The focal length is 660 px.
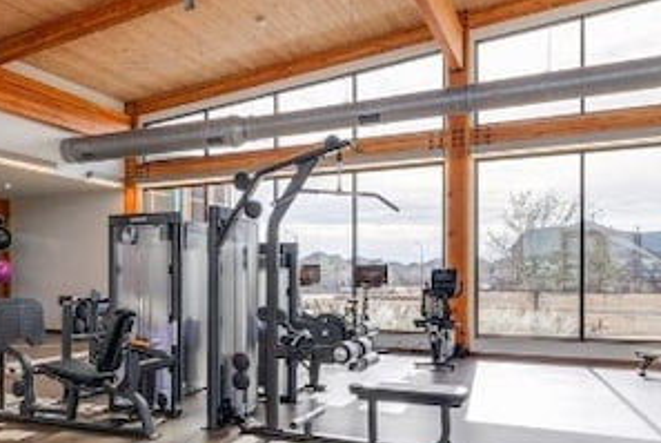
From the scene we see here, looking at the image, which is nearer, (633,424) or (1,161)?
(633,424)

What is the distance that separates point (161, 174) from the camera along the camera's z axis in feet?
35.1

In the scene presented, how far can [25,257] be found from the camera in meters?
11.6

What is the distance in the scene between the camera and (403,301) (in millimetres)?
9880

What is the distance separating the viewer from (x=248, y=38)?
9060 mm

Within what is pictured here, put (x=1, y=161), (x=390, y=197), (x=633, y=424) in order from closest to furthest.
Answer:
1. (x=633, y=424)
2. (x=1, y=161)
3. (x=390, y=197)

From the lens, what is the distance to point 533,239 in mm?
9009

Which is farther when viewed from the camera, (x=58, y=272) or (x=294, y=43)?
(x=58, y=272)

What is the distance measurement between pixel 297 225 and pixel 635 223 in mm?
4558

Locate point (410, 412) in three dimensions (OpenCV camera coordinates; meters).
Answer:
(0.61, 1.50, 5.11)

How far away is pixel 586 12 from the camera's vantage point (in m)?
8.92

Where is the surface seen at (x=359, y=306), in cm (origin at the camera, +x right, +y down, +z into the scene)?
(38, 124, 948)

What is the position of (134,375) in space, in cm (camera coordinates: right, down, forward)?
(-136, 106, 431)

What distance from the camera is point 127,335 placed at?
4431mm

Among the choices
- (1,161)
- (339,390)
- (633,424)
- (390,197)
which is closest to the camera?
(633,424)

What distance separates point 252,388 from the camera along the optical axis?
16.7 feet

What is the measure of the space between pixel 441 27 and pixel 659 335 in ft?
14.8

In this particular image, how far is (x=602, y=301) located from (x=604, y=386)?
2283 millimetres

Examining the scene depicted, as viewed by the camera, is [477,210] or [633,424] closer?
[633,424]

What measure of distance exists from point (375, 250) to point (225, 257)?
5.00 m

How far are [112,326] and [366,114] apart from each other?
5.01 m

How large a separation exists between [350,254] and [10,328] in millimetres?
6019

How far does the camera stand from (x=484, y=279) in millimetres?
9193
